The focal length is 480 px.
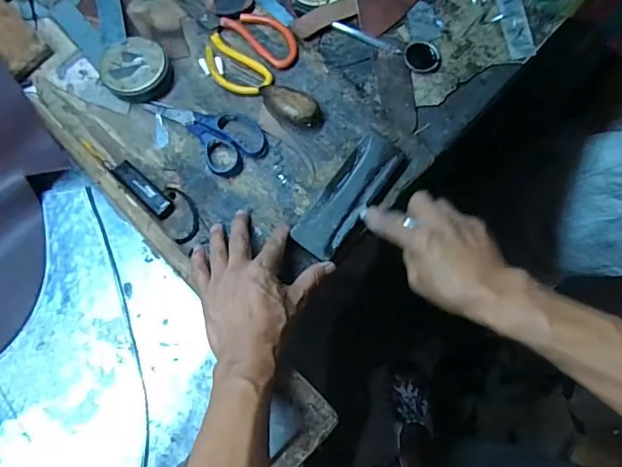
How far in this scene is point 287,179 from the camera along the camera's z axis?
1.750 feet

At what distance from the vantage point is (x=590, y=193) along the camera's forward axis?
0.810 m

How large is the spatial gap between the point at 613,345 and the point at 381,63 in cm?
40.6

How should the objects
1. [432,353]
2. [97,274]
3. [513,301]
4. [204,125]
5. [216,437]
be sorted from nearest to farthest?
[216,437]
[513,301]
[97,274]
[204,125]
[432,353]

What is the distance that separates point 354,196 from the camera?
51.0 centimetres

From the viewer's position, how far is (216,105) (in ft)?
1.850

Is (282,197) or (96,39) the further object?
(96,39)

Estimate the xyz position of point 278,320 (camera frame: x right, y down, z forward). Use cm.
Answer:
(-2.9, 7.7, 42.8)

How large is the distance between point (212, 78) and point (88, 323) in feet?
0.988

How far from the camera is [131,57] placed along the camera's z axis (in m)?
0.568

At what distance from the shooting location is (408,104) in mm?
560

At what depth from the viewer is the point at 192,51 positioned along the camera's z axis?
1.927 ft

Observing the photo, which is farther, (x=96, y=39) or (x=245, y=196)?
(x=96, y=39)

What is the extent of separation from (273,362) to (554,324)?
0.229 meters

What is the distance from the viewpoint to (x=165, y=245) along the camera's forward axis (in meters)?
0.501

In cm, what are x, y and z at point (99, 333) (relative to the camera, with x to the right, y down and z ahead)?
(-20.5, 9.8, 48.4)

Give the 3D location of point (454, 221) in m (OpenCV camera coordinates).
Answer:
(0.132, -0.011, 0.427)

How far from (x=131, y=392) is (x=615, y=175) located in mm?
772

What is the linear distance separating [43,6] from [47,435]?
1.663 ft

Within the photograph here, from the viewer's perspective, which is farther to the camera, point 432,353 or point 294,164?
point 432,353

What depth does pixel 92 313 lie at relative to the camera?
1.608 ft

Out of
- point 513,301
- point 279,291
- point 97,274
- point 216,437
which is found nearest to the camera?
point 216,437

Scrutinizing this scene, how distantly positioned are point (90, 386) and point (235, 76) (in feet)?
1.196
